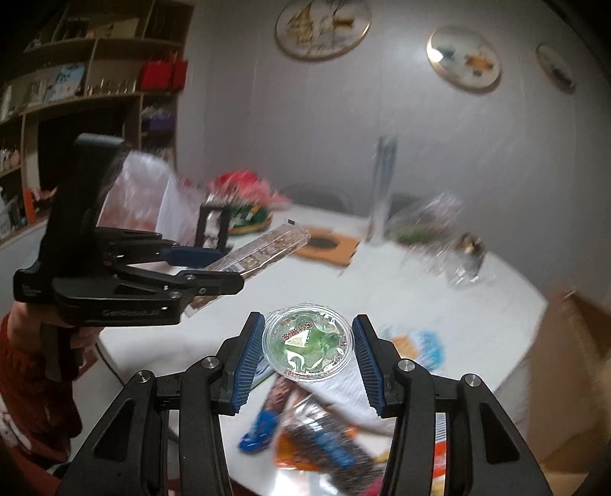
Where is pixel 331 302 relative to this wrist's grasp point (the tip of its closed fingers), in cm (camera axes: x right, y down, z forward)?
(4.3, 3.6, 26.0)

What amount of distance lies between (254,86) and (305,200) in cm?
89.9

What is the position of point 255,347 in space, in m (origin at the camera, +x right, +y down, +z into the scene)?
(-0.022, 0.039, 0.100)

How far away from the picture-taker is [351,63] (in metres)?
0.916

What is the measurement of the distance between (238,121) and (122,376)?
156.7cm

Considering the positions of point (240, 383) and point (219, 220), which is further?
point (219, 220)

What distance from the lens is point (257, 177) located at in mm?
817

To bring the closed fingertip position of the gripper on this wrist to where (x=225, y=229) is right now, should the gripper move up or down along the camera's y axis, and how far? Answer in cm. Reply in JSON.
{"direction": "up", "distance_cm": 9.9}

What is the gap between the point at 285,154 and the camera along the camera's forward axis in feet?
4.280

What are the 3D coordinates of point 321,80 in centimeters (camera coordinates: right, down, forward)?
(9.2, -99.5, 102.6)

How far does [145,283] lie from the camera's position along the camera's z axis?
11.3 cm

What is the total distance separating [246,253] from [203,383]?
144 millimetres

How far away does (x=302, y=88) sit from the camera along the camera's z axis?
3.569ft

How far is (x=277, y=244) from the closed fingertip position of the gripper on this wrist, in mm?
98

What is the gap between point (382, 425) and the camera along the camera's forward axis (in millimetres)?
175

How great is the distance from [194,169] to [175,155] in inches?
8.08

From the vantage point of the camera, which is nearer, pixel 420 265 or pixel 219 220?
pixel 219 220

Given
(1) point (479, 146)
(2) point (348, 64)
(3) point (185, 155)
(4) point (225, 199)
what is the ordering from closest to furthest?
(4) point (225, 199), (1) point (479, 146), (2) point (348, 64), (3) point (185, 155)

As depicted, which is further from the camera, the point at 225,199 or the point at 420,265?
the point at 225,199

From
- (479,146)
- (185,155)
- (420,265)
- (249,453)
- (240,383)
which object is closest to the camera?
(240,383)

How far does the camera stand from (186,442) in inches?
1.63

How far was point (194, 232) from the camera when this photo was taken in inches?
19.46

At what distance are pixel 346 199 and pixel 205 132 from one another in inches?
48.52

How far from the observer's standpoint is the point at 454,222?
0.528 m

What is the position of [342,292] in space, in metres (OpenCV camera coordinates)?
(0.069, 0.059, 0.420)

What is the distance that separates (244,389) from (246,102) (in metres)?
1.630

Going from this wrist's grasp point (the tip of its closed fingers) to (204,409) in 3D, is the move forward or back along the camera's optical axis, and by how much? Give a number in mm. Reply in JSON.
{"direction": "back", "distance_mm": 74}
